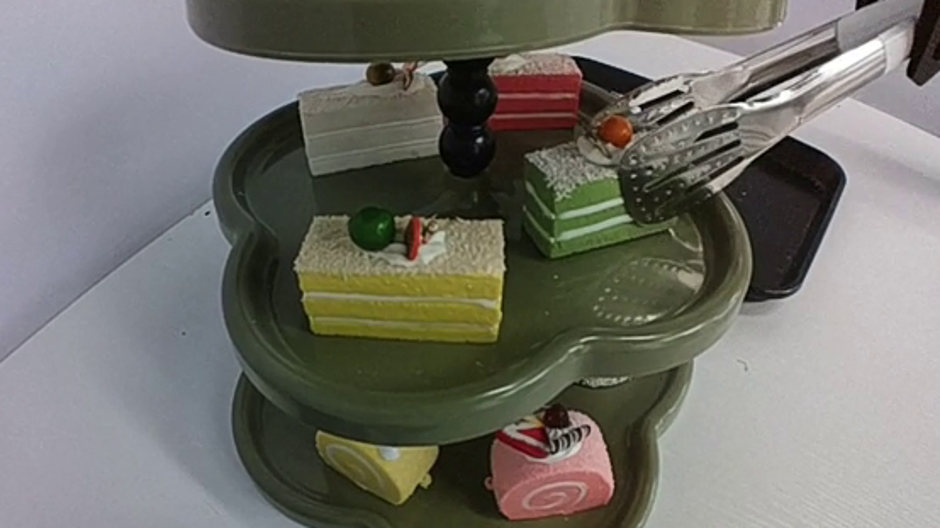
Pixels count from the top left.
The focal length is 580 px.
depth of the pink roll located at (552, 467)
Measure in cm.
25.0
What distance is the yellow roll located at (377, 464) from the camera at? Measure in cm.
26.6
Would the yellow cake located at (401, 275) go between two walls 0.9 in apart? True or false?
False.
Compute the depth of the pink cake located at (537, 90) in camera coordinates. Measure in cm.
27.5
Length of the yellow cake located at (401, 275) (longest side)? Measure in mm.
66
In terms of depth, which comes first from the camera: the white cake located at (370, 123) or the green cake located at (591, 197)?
green cake
